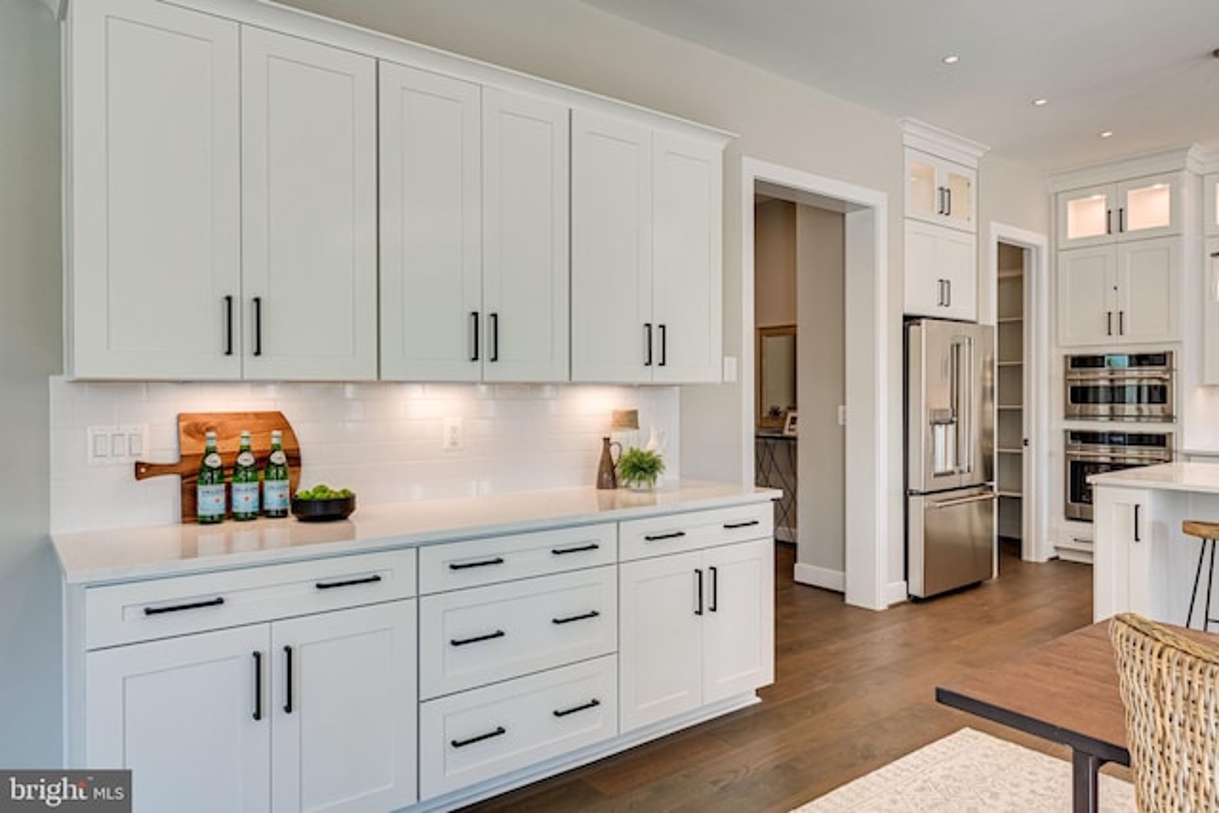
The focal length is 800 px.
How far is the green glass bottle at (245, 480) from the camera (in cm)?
258.4
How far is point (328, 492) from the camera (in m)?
2.602
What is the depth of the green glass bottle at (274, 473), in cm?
263.7
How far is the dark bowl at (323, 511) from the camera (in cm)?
254.1
